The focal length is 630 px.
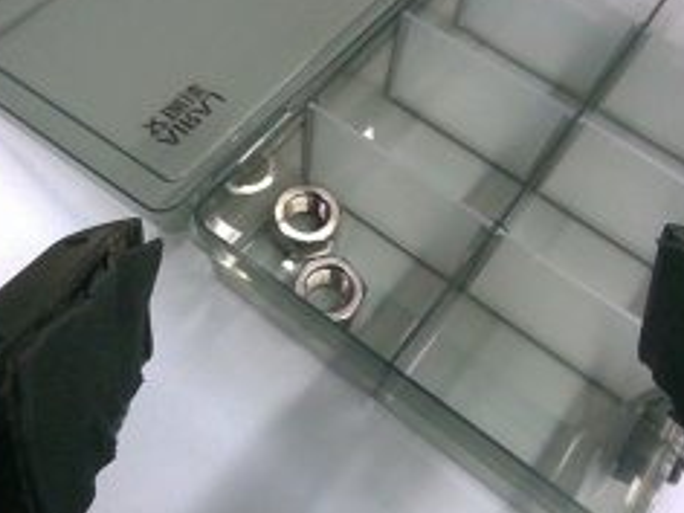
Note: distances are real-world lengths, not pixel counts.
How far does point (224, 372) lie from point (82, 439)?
11.2cm

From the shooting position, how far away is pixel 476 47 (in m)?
0.251

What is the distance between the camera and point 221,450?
0.179m

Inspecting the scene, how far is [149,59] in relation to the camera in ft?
0.755

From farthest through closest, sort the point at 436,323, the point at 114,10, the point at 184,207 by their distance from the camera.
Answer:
the point at 114,10 → the point at 436,323 → the point at 184,207

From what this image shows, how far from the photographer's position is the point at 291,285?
0.198 m

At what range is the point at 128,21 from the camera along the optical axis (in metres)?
0.238

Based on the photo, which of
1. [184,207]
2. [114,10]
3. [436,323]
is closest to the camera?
[184,207]

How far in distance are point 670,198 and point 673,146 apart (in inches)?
2.17

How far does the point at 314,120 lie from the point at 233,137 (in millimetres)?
31

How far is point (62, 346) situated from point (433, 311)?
0.138 meters

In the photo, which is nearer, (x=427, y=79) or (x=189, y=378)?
(x=189, y=378)

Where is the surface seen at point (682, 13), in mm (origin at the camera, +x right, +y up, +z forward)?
(132, 95, 240)

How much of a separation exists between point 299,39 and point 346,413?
14.2cm

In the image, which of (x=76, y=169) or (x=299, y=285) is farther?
(x=76, y=169)

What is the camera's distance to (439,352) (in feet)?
0.639

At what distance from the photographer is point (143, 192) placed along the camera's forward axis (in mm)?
192

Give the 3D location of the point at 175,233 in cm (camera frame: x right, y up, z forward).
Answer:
(-5.4, 0.8, 20.5)

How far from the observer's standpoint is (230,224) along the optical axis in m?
0.204

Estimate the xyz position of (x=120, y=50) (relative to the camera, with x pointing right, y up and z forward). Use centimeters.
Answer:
(-8.3, 7.7, 23.1)

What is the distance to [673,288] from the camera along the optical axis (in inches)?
3.64

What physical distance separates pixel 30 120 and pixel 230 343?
0.106m
